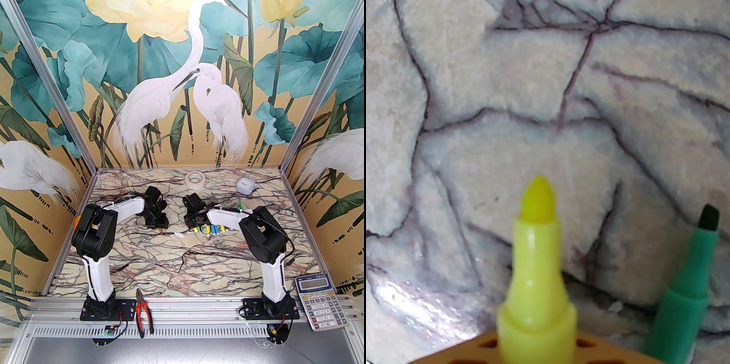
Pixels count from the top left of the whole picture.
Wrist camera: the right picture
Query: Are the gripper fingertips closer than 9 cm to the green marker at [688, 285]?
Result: Yes
